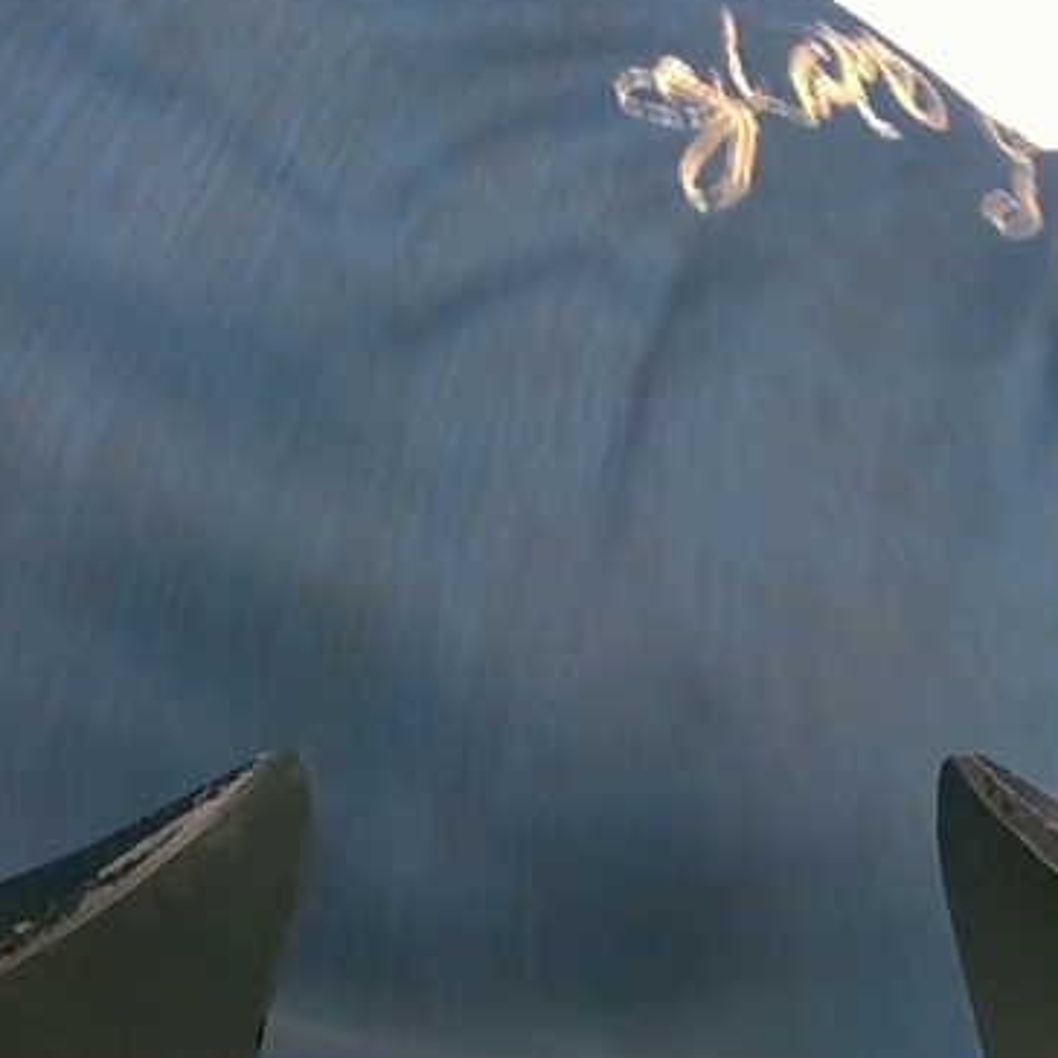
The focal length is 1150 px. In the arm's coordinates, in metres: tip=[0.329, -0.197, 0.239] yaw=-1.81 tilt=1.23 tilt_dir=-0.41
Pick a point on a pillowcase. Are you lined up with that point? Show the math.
Pillowcase: at (469, 457)
Where the gripper would land, going straight down: (347, 897)
Gap right in the picture ≈ -0.013 m, after correcting for the viewing angle (in raw pixels, the point is right of the landing spot)
Gap up in the picture ≈ 0.063 m
Picture right, in the arm's axes = (cos(yaw), sin(yaw)) = (cos(-1.81), sin(-1.81)) = (-0.237, -0.972)
Picture up, in the arm's axes = (-sin(yaw), cos(yaw)) = (0.972, -0.237)
Move = gap right × picture right + gap up × picture up = -0.013 × (-0.237, -0.972) + 0.063 × (0.972, -0.237) = (0.064, -0.002) m
Target = tip + move = (0.329, -0.197) + (0.064, -0.002) = (0.393, -0.199) m
Length of the move = √(0.064² + (-0.002)²) = 0.064 m
Lined up (within 0.02 m)? 0.064 ≥ 0.02, so no
